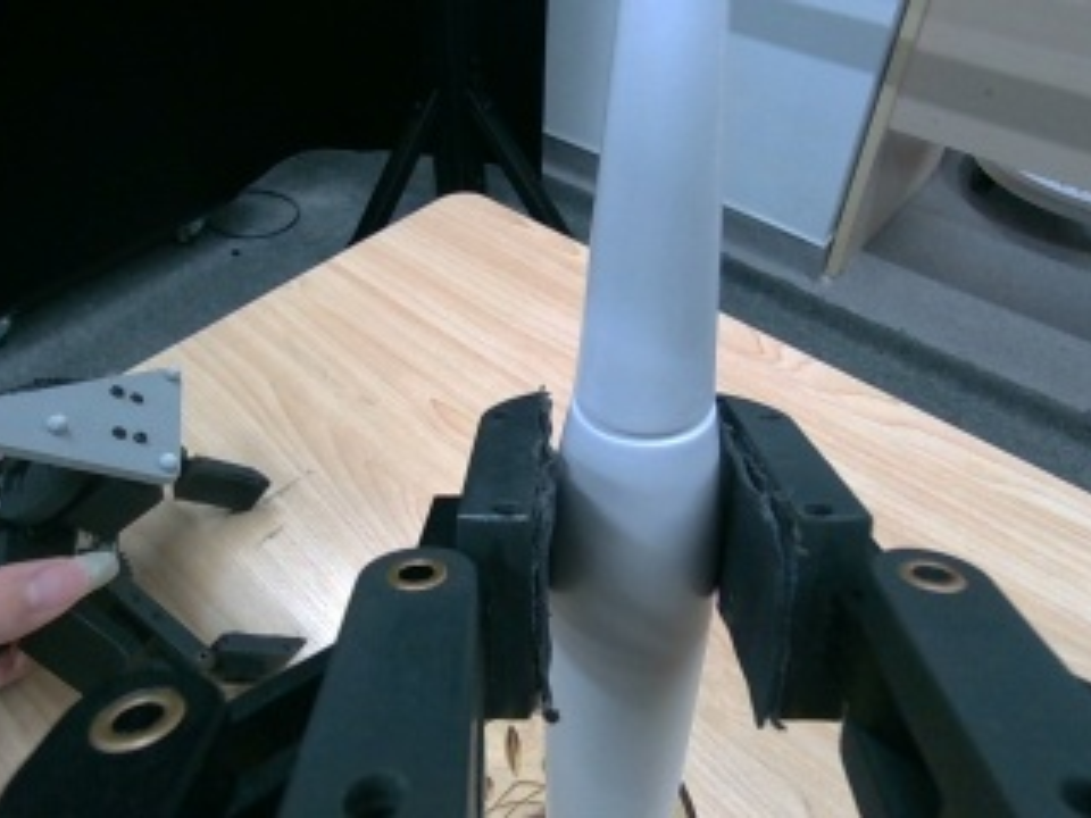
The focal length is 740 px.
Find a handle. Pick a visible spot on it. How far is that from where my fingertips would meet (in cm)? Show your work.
Where the fingertips would meet: pixel (623, 451), depth ≈ 11.2 cm
Handle: pixel (646, 424), depth ≈ 8.4 cm
Ahead = object depth − fingertip depth = 8.4 − 11.2 = -2.8 cm
Right of the fingertips ≈ 0.0 cm
Down from the fingertips ≈ -0.5 cm
Distance = √(ahead² + right² + down²) = √((-2.8)² + 0.0² + (-0.5)²) = 2.8 cm
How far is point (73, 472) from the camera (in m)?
0.244
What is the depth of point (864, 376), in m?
1.309
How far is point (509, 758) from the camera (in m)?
0.246
